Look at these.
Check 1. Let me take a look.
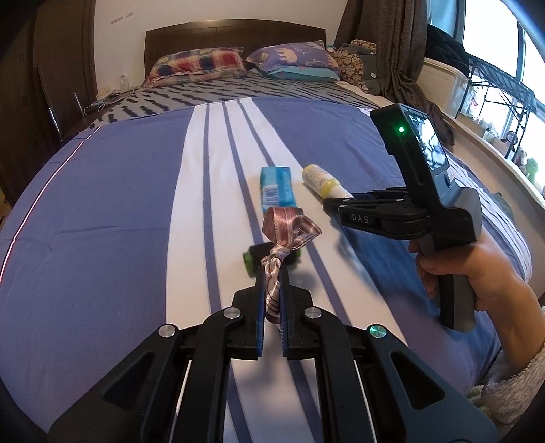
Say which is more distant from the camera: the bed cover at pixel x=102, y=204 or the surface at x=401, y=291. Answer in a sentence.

The bed cover at pixel x=102, y=204 is deeper.

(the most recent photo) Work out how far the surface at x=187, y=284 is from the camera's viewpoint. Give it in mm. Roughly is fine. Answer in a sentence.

The camera is 180 mm from the surface at x=187, y=284.

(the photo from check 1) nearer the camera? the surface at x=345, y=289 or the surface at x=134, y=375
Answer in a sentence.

Pretty sure it's the surface at x=134, y=375.

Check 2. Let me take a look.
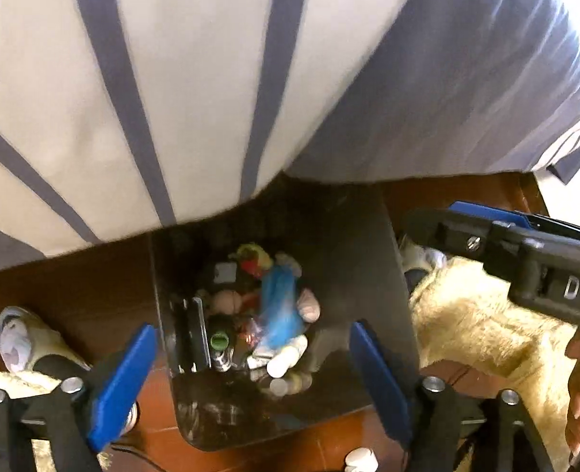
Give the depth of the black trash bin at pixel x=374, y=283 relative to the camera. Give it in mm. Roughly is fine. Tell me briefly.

About 268 mm.

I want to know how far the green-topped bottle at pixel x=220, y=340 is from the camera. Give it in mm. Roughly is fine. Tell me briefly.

About 314 mm.

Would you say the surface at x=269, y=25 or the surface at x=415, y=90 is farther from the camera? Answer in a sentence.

That would be the surface at x=415, y=90.

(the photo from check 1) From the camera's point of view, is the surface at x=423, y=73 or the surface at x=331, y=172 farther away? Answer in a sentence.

The surface at x=423, y=73 is more distant.

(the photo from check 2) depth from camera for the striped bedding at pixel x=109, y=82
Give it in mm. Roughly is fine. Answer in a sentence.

It's roughly 57 mm from the lens.

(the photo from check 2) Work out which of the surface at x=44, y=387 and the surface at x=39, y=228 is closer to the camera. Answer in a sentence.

It looks like the surface at x=39, y=228 is nearer.

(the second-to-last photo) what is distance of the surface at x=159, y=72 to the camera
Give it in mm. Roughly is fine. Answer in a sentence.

It's roughly 933 mm from the lens.

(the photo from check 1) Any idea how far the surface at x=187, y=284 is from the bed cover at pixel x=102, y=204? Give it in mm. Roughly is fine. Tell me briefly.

About 216 mm, straight-line.

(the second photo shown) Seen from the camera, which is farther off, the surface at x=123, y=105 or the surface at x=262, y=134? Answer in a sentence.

I think the surface at x=262, y=134.

